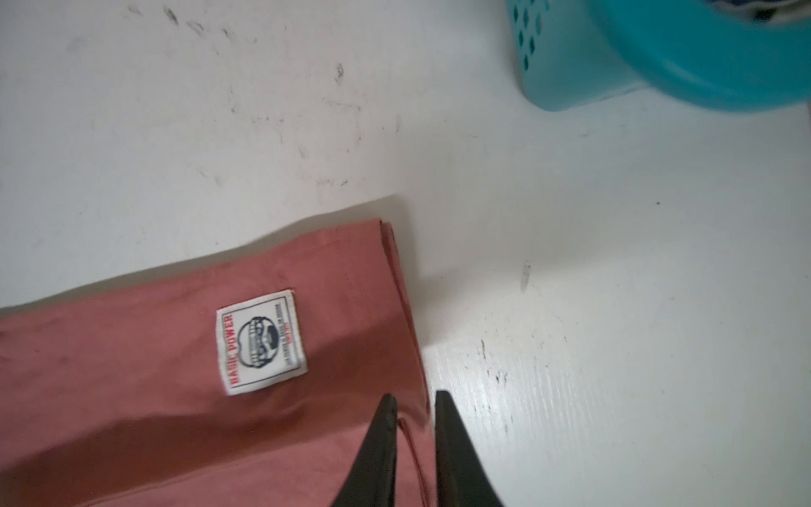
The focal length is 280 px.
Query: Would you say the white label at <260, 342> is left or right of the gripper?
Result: It's left for the white label at <260, 342>.
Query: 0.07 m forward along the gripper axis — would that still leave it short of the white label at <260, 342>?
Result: No.
